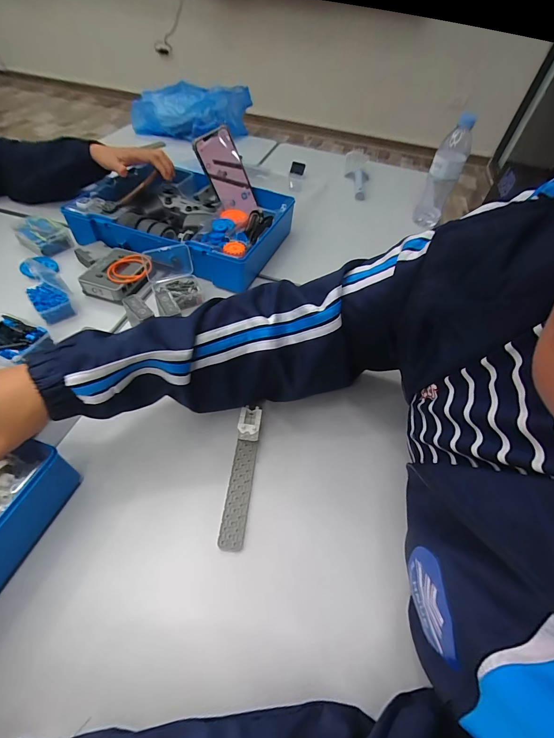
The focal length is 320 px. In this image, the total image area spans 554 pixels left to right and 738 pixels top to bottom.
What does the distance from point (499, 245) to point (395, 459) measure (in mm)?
271

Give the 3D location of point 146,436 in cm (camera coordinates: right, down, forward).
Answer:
(-15.8, 8.2, 39.3)

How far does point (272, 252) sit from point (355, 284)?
14.35 inches

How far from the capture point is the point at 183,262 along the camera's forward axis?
566 mm

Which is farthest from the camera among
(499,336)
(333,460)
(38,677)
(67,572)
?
(333,460)

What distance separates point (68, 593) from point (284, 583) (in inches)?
8.01

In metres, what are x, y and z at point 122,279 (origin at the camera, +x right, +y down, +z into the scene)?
(-0.249, -0.145, 0.522)

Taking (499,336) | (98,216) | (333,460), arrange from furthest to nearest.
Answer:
(98,216)
(333,460)
(499,336)

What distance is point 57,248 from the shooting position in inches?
23.93

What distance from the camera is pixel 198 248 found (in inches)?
21.37

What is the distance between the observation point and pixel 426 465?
27.4 centimetres

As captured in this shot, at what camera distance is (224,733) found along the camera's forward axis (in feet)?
0.68

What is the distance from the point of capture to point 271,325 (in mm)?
329

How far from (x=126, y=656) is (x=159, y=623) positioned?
0.03m

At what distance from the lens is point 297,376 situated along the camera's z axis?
361mm

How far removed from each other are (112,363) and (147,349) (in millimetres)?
29

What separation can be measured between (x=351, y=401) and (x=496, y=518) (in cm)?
28.1

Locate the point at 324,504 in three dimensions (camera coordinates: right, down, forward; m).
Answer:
(0.054, 0.155, 0.371)

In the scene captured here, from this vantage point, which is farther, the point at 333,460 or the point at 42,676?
the point at 333,460

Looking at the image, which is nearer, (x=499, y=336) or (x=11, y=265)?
(x=499, y=336)

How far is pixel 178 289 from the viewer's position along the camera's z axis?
20.97 inches

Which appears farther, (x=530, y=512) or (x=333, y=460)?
(x=333, y=460)

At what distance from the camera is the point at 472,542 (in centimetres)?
18.9
